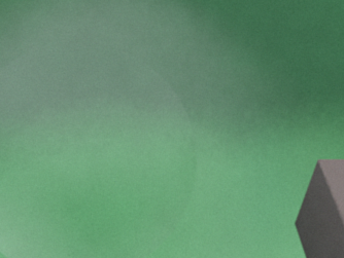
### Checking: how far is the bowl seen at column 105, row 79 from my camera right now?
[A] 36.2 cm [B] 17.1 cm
[B] 17.1 cm

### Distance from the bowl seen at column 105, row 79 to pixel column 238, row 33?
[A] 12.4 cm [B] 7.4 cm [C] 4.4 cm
[C] 4.4 cm

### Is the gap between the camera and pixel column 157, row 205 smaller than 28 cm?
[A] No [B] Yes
[B] Yes

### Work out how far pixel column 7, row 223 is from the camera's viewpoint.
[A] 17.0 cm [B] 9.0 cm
[A] 17.0 cm

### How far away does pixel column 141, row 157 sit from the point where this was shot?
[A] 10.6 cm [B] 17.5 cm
[B] 17.5 cm

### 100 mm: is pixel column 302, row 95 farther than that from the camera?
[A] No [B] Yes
[B] Yes

